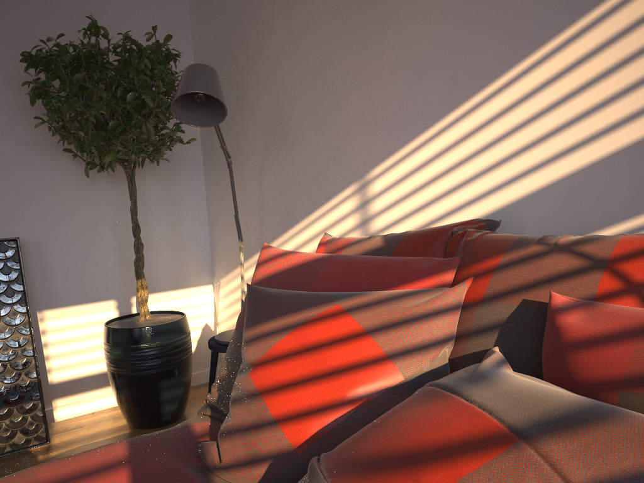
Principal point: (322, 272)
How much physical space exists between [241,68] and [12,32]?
1136mm

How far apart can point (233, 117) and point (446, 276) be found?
6.45 feet

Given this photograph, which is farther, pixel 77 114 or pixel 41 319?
pixel 41 319

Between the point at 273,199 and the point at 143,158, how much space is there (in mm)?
754

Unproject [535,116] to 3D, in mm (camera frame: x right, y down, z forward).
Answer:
(604, -440, 1575)

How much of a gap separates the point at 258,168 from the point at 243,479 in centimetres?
195

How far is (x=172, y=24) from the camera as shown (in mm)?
3237

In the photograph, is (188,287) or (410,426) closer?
(410,426)

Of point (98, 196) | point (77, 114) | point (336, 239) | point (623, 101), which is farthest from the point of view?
point (98, 196)

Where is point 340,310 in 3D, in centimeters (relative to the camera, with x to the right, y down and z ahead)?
(4, 9, 135)

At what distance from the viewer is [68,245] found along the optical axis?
3.00m

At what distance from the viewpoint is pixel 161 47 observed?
2555mm

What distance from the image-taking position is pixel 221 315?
3475mm

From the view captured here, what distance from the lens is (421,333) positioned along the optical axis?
1246mm

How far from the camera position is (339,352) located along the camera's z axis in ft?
4.10

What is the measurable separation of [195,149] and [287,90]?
3.34ft

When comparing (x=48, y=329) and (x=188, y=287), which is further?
(x=188, y=287)

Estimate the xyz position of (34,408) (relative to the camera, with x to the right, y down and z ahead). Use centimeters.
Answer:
(-140, 66, 272)

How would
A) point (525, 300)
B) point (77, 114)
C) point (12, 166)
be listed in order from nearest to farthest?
point (525, 300) < point (77, 114) < point (12, 166)

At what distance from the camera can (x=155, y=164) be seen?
128 inches

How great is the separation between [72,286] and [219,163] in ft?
3.47

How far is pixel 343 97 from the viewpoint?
2246 millimetres

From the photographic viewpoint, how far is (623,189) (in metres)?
1.40
